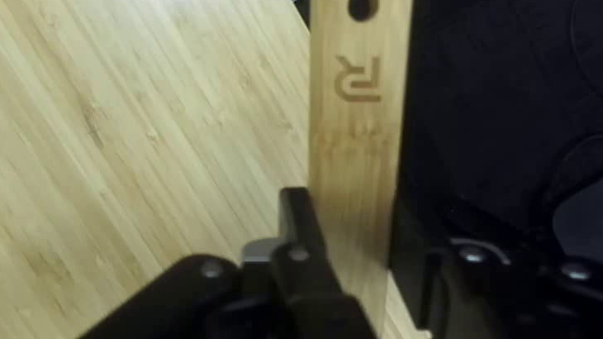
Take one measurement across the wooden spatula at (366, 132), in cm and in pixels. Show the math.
True size ≈ 2.3 cm
Edge pixels: (309, 129), (400, 134)
Size in the image = √((400 − 309)² + (134 − 129)²) = 91 px
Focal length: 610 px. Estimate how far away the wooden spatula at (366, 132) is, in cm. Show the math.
Distance = focal length × true size / size in the image = 610 × 2.3 / 91 = 15.4 cm
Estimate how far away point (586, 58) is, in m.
1.244
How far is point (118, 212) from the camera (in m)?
0.357
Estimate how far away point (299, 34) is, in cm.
34.9
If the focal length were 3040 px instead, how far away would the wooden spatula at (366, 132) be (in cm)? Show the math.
Distance = focal length × true size / size in the image = 3040 × 2.3 / 91 = 76.8 cm
